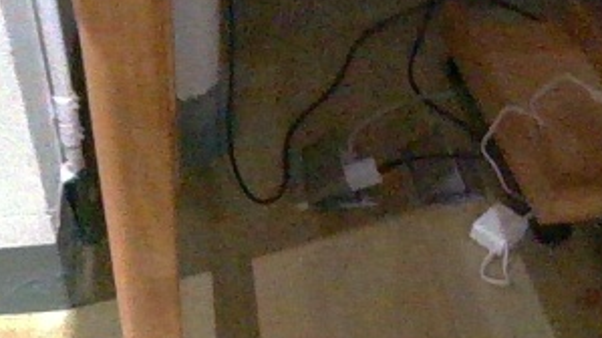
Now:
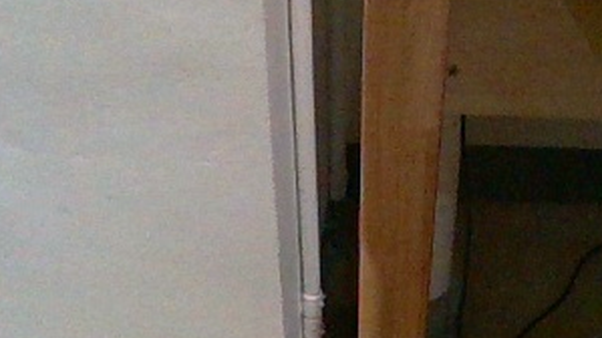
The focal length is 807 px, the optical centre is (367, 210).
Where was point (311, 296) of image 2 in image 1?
[62, 99]
